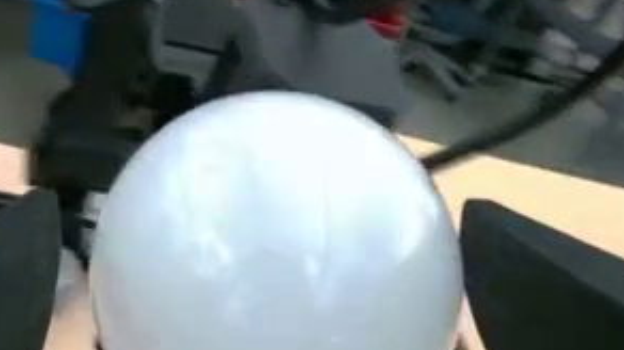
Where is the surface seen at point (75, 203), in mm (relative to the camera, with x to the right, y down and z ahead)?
(-221, 28, 626)

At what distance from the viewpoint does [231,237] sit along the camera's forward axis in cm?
10.0

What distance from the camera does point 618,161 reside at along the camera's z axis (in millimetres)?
3554

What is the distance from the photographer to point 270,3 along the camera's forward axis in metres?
0.242

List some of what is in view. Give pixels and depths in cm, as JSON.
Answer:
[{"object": "small white frosted round lightbulb", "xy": [278, 276], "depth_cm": 9.8}]

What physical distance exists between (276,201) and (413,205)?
2.2cm

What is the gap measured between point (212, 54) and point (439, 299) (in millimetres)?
230

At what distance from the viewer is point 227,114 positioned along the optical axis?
0.113 meters

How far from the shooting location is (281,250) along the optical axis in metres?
0.099

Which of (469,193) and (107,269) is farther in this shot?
(469,193)

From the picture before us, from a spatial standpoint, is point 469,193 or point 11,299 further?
point 469,193

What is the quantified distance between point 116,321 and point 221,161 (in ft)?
0.096

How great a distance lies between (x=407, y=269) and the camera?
104 mm

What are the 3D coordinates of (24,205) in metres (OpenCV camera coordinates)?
(-0.040, 0.005, 0.093)

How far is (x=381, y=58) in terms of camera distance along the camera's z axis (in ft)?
0.792

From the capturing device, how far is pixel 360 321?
100 mm
